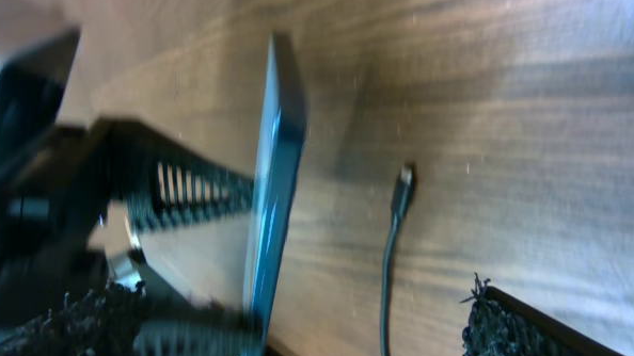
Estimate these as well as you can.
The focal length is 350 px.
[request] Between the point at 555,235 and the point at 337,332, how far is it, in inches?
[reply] about 8.2 inches
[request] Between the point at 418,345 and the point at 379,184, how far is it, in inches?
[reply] about 4.5 inches
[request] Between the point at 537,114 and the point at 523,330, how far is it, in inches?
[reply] about 3.9 inches
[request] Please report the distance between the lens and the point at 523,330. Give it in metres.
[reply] about 0.075 metres
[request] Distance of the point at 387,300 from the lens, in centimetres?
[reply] about 24.3 centimetres
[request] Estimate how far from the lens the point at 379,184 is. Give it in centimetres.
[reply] about 21.6 centimetres
